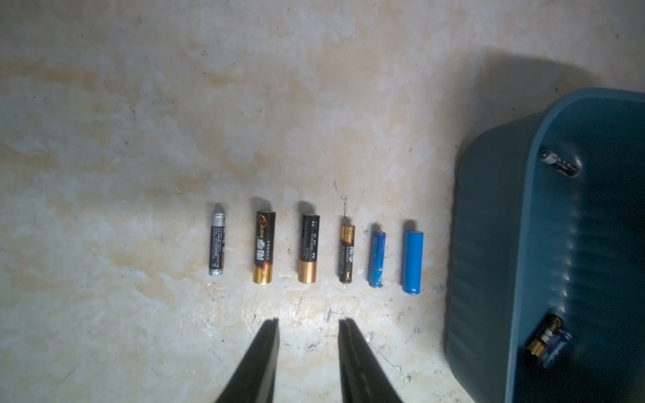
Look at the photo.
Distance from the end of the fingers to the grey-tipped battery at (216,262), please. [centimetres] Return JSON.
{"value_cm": 9.4}
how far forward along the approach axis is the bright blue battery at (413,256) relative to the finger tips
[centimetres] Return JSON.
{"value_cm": 8.2}
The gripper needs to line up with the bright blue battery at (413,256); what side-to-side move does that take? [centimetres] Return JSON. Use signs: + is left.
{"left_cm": -7.9}
